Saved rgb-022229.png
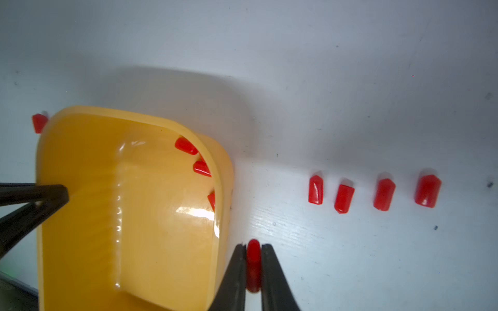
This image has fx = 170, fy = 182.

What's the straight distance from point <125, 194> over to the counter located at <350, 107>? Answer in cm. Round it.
25
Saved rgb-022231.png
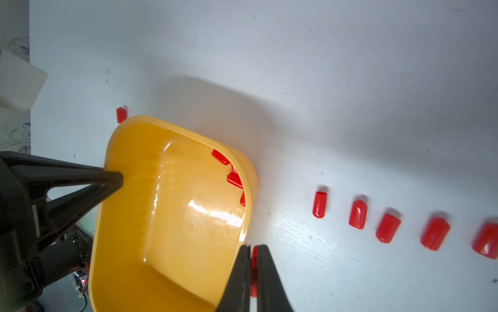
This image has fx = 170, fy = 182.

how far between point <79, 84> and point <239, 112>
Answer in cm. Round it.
32
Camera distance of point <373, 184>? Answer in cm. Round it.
16
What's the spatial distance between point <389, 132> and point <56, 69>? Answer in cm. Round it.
54
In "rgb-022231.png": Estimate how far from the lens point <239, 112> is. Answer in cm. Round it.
20
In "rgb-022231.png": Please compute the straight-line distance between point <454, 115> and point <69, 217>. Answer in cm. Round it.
33
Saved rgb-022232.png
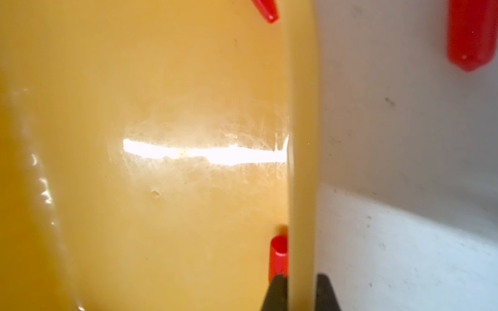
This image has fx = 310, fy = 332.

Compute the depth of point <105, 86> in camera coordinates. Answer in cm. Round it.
14
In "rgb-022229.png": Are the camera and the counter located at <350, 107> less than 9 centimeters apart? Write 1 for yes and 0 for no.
0
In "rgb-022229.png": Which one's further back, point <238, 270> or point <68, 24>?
point <68, 24>
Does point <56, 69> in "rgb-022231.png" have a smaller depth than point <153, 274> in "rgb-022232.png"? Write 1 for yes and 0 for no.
0
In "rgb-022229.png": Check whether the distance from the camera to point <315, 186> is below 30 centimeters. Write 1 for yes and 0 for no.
1
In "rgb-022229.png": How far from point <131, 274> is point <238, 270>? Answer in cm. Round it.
22
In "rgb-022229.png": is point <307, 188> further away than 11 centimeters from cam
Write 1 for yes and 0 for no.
1
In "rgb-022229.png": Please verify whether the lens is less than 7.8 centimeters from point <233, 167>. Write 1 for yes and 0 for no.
0
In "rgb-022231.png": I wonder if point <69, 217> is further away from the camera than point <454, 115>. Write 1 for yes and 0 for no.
1
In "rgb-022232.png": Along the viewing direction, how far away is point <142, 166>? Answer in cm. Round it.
15
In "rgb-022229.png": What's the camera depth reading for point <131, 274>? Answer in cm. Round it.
22
